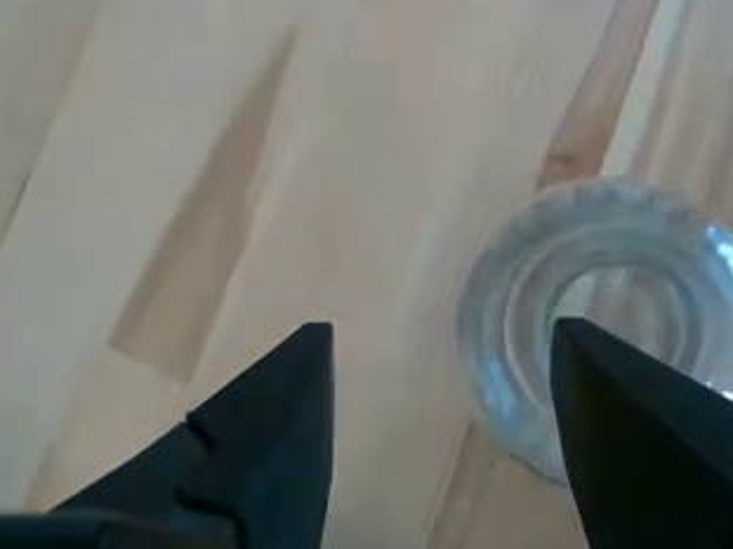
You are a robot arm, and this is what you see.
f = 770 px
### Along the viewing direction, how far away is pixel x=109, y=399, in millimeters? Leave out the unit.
245

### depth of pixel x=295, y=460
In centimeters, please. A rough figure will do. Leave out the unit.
8

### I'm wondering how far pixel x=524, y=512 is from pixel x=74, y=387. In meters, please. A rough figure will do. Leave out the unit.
0.14

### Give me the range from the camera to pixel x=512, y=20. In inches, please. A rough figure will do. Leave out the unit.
9

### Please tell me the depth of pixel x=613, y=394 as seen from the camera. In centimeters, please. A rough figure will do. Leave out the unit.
8

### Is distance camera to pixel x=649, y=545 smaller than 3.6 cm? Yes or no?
no

